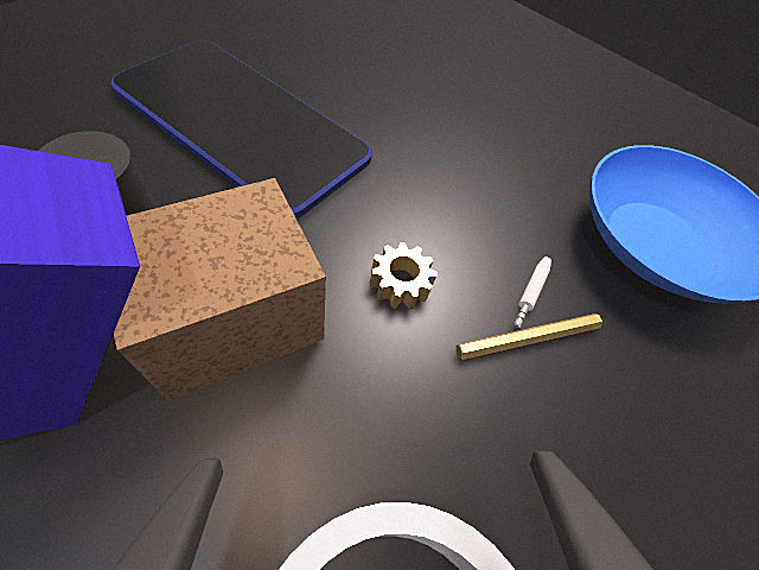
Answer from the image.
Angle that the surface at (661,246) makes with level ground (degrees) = 0
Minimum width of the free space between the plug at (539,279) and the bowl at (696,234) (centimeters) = 2.9
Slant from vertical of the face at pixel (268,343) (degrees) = 0
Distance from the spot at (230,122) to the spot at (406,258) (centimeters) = 14.0
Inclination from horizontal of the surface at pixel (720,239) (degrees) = 37
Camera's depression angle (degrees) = 57
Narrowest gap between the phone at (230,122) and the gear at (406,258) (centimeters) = 5.0
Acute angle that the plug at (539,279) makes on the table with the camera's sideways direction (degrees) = 59
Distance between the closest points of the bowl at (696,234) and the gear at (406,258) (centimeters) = 9.3
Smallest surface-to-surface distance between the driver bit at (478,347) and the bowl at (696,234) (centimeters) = 3.0
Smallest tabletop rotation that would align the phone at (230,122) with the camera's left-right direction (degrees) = 39
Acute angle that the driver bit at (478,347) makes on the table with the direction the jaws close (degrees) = 14
